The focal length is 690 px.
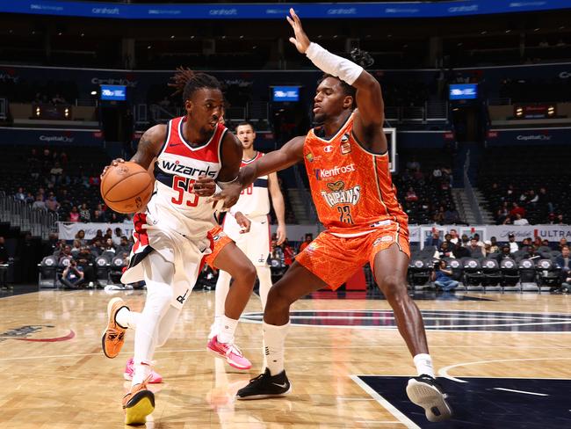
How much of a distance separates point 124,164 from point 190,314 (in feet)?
22.7

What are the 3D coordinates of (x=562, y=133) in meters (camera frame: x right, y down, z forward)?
(11.86, -3.48, 29.62)

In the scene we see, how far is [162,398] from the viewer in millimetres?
4734

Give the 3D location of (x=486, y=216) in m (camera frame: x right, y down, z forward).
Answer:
(7.65, 0.08, 26.36)

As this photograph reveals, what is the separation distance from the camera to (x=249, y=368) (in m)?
5.91

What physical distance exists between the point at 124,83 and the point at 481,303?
2261 centimetres

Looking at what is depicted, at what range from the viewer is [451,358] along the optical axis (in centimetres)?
655

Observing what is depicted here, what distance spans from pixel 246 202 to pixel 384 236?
3449 mm

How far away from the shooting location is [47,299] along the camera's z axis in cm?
1413

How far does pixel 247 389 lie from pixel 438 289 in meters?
13.6

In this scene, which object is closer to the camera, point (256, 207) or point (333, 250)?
point (333, 250)

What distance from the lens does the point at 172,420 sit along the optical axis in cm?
410

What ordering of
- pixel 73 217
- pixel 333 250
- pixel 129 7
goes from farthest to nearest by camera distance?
pixel 129 7 → pixel 73 217 → pixel 333 250

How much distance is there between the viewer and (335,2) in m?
30.7

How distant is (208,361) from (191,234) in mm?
1999

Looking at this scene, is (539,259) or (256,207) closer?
(256,207)

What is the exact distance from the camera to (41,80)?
3106 cm

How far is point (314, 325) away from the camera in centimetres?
951

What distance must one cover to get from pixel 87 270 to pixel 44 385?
13095 millimetres

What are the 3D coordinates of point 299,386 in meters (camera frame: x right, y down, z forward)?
(0.10, 1.29, 5.20)

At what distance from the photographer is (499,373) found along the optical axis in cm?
574

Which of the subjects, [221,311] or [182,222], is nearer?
[182,222]

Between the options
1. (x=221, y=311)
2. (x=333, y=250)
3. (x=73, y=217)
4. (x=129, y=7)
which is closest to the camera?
(x=333, y=250)
